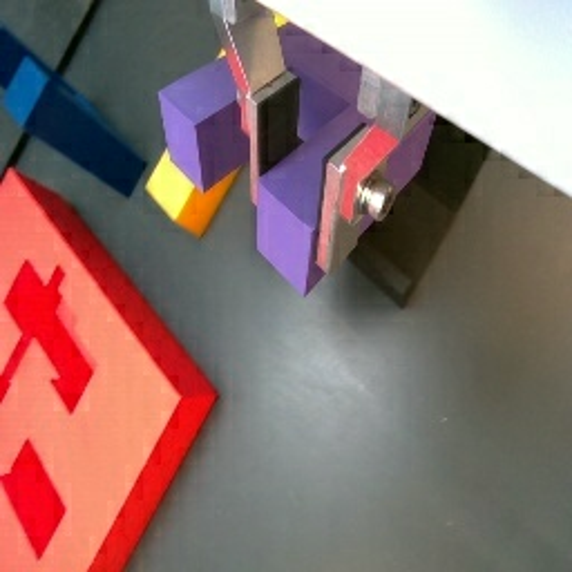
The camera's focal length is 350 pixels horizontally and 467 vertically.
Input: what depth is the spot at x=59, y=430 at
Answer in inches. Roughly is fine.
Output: 10 inches
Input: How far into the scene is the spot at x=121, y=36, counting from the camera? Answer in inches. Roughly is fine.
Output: 14 inches
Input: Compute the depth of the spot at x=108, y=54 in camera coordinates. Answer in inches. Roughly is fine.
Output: 14 inches
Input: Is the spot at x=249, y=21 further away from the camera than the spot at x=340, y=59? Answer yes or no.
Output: no
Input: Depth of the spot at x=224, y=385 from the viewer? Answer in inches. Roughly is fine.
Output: 11 inches
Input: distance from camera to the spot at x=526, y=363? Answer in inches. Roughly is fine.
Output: 8 inches
